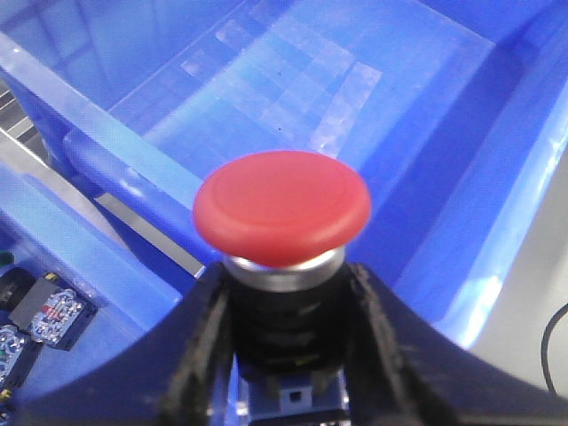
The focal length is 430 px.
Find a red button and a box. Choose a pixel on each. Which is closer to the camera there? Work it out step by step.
Red button: at (282, 207), depth ~ 9.1 cm
Box: at (293, 98), depth ~ 44.1 cm
Comparison: 9.1 < 44.1
Closer: red button
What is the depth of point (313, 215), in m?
0.089
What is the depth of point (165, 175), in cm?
20.6
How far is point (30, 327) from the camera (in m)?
0.278
